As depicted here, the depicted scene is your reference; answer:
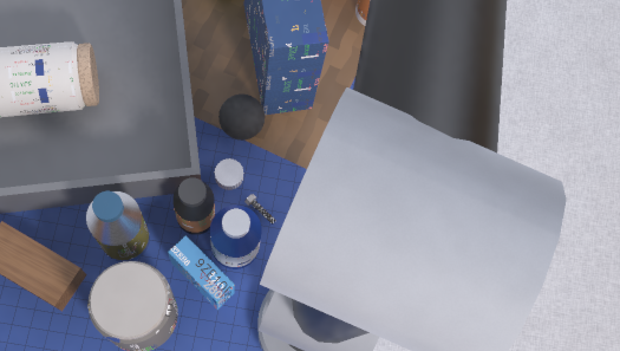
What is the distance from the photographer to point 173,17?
3.808ft

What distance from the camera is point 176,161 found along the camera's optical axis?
1108mm

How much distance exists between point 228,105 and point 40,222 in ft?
0.86

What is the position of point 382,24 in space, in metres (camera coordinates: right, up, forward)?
(0.037, 0.077, 0.453)

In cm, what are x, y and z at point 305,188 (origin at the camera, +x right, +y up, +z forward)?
(-0.2, -0.5, 36.4)

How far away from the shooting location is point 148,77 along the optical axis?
1.14 m

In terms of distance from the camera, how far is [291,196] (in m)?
1.11

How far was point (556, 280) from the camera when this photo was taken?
2.07 metres

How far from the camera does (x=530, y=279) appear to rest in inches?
14.20

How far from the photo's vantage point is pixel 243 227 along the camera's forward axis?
3.167 ft

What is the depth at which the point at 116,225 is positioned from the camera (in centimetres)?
93.9

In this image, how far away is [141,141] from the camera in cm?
111.2

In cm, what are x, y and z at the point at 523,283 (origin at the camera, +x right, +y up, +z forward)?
(8.7, -4.4, 36.1)
